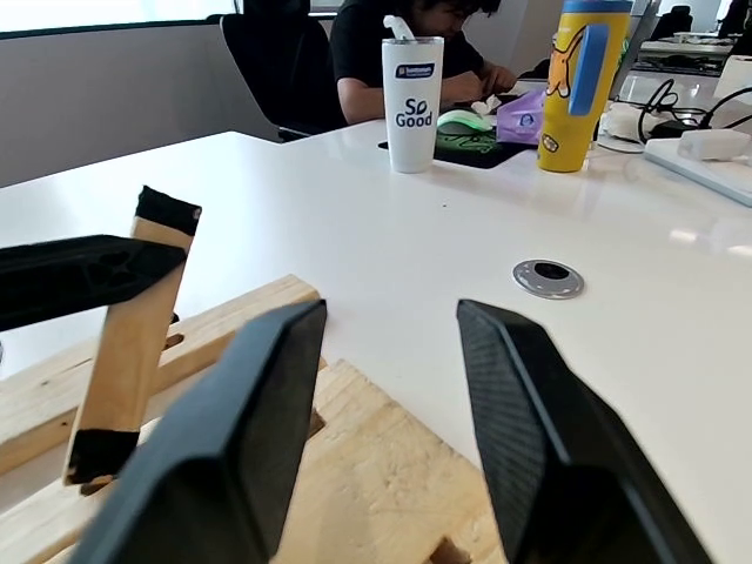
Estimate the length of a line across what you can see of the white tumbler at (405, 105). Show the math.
True size ≈ 7.6 cm
Edges: (385, 105), (438, 105)
Size in pixels = 438 − 385 = 53 px
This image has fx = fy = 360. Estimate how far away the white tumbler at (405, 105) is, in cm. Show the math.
Depth = focal length × true size / size in pixels = 360 × 7.6 / 53 = 51.6 cm
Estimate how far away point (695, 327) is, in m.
0.258
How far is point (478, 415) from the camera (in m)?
0.086
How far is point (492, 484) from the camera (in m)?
0.077
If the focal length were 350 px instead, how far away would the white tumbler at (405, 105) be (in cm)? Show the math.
Depth = focal length × true size / size in pixels = 350 × 7.6 / 53 = 50.2 cm
